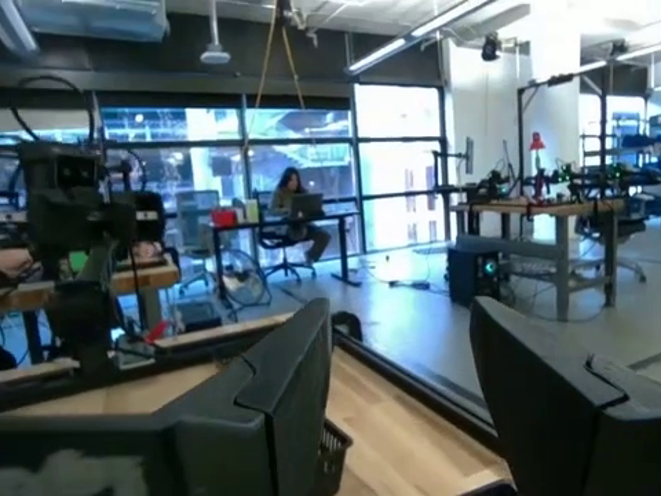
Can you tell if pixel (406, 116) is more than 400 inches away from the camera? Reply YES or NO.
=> NO.
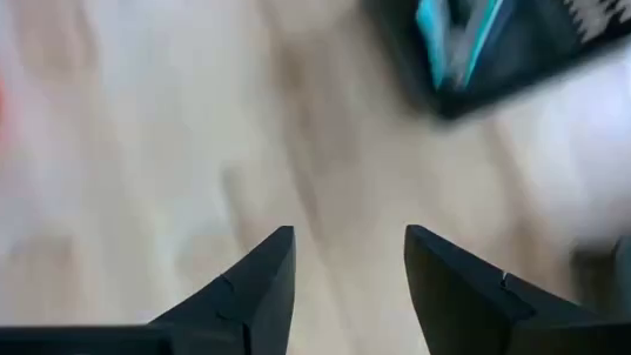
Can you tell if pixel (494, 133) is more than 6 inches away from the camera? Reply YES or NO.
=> YES.
